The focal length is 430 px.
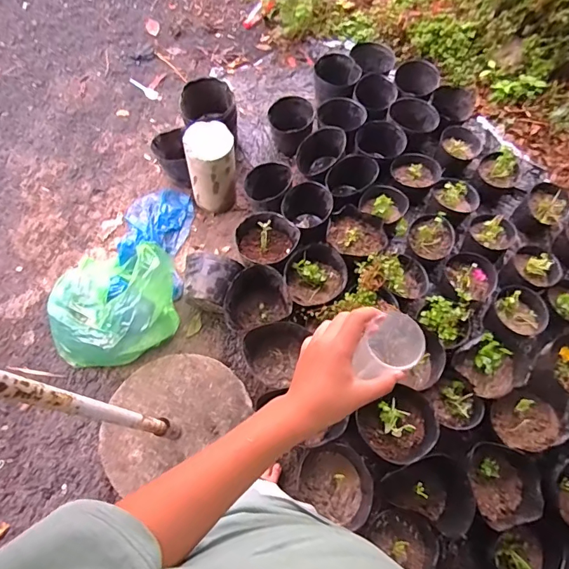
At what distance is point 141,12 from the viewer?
1975 mm

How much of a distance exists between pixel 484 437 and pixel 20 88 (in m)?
2.129

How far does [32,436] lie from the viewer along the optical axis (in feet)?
4.099

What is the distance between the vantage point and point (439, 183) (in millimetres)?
1485

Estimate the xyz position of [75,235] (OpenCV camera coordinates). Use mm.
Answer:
(-727, -171, 1505)

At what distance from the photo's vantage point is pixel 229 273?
131.6 centimetres

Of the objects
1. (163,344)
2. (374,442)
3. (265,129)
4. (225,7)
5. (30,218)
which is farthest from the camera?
(225,7)

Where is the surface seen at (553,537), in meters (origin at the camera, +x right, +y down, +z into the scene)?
(0.664, 0.624, 1.068)

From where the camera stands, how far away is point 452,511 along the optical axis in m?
1.152

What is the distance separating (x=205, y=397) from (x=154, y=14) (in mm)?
1752

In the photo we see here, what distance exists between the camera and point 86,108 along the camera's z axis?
5.750 feet

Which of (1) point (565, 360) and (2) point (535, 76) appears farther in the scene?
(2) point (535, 76)

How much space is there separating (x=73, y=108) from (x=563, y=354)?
76.99 inches

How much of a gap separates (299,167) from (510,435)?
3.474 feet

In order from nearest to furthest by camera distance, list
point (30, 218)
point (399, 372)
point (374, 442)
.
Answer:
1. point (399, 372)
2. point (374, 442)
3. point (30, 218)

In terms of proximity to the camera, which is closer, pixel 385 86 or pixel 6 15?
pixel 385 86

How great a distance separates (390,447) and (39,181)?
4.933ft

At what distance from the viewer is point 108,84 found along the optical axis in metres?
1.807

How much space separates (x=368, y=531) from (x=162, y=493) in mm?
872

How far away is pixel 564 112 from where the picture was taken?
1.706 meters

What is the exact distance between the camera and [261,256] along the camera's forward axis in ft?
4.618

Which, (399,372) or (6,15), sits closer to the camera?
(399,372)

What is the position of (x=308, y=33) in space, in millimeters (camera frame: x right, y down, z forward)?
(104, -1100, 1897)
